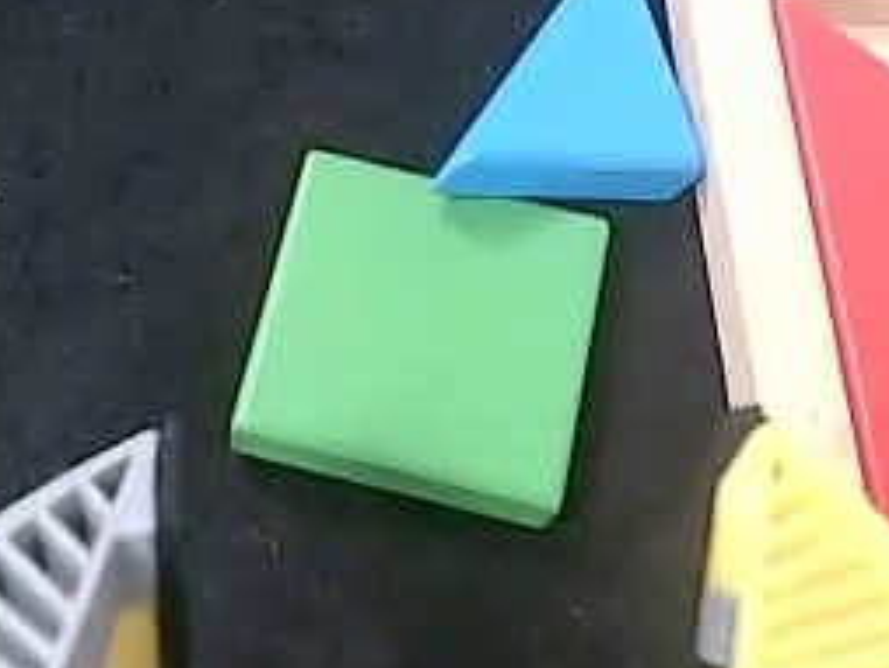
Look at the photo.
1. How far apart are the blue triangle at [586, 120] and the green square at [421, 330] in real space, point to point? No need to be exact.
Straight-line distance, the blue triangle at [586, 120] to the green square at [421, 330]: 0.03 metres.
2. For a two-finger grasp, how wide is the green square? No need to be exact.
Measured across, the green square comes to 0.03 metres.
